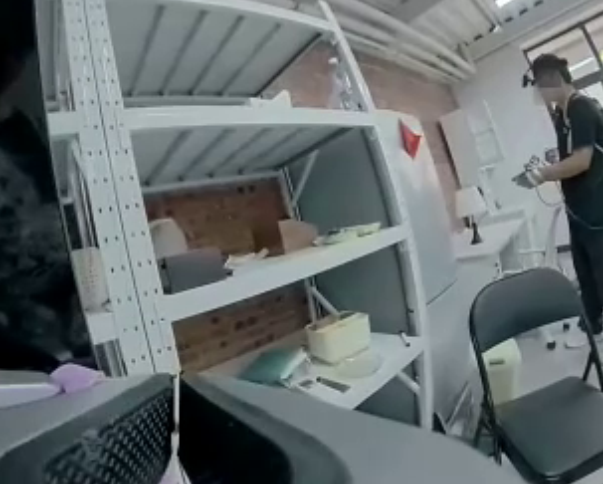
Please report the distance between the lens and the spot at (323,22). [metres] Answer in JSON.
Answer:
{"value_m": 1.169}
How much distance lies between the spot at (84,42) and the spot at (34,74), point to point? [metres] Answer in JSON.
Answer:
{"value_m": 0.546}
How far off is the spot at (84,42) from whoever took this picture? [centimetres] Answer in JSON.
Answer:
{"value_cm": 50.3}
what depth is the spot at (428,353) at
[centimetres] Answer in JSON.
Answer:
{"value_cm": 131.8}
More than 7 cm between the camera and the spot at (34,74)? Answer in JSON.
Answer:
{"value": true}
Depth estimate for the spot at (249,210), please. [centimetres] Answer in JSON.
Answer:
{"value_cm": 161.2}
